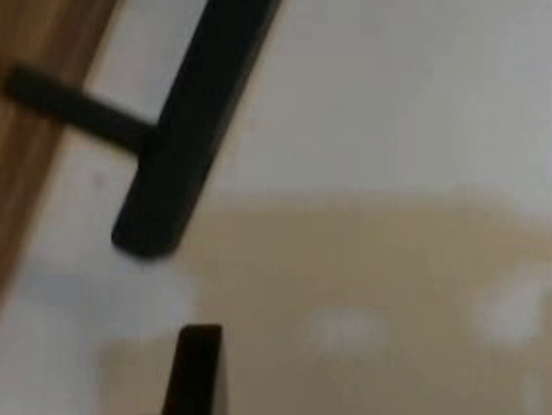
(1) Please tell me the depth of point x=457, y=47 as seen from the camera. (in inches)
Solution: 13.4 in or so.
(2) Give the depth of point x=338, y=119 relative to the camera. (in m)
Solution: That's 0.348 m.
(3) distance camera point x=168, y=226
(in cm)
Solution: Its depth is about 28.9 cm.
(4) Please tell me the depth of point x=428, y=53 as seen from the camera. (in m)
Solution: About 0.343 m from the camera.
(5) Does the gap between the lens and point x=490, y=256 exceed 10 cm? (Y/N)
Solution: Y.
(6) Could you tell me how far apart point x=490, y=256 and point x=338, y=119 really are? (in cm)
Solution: Close to 5.9 cm.
